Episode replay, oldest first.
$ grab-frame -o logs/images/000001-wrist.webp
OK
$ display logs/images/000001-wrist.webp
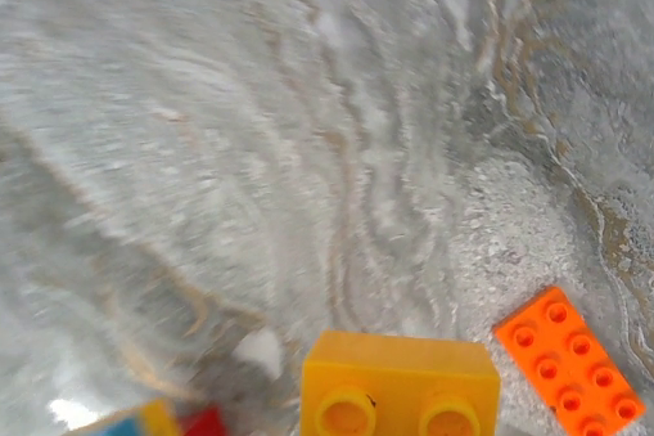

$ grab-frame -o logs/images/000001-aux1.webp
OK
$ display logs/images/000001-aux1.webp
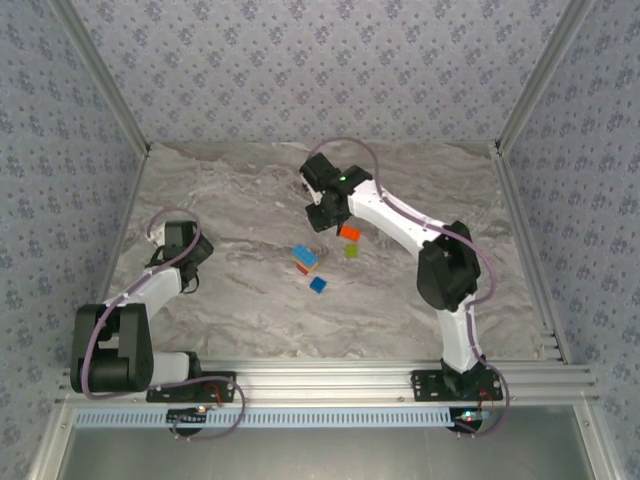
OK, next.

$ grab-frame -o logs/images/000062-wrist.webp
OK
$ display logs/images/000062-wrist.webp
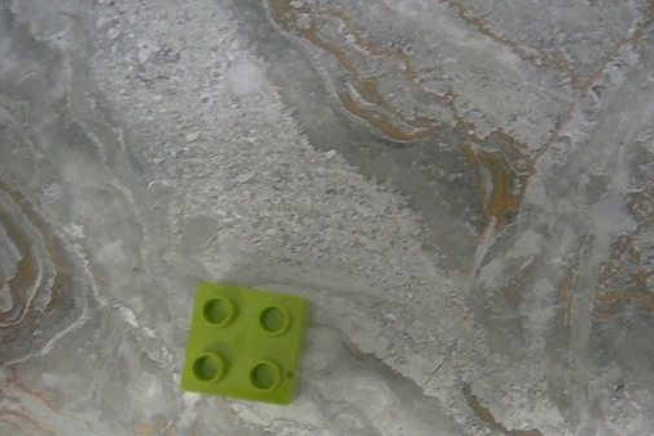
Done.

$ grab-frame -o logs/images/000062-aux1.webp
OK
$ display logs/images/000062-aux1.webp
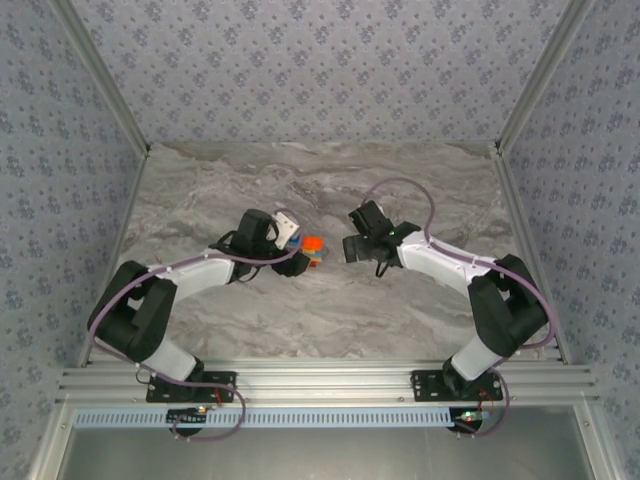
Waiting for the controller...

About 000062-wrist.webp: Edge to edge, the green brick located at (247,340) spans 3.2 cm.
